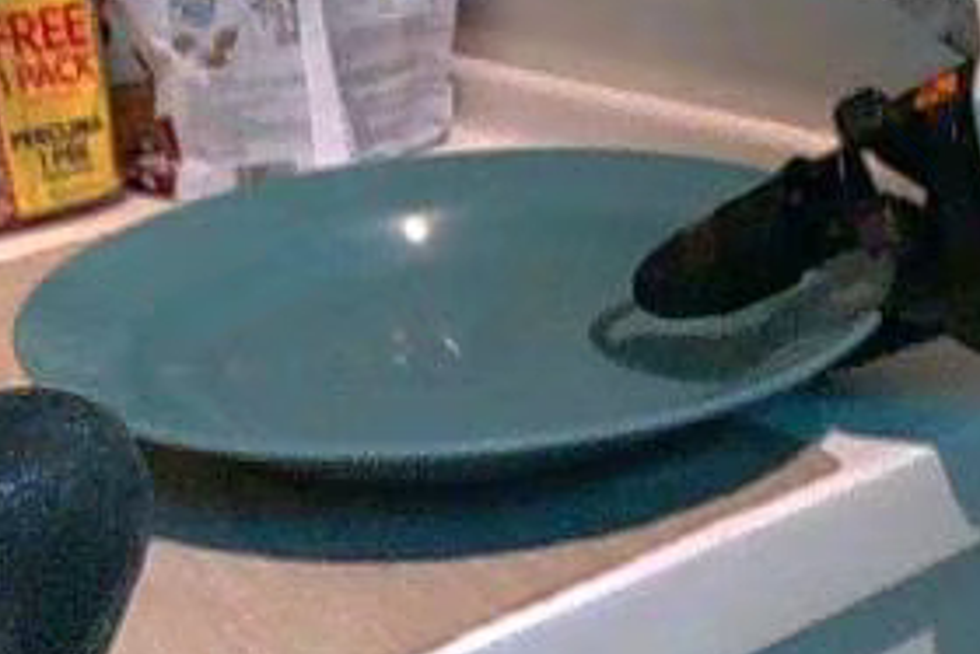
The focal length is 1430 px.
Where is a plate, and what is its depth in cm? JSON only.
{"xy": [365, 323], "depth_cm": 43.2}
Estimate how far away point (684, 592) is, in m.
0.324
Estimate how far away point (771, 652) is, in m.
0.367
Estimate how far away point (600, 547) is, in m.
0.325
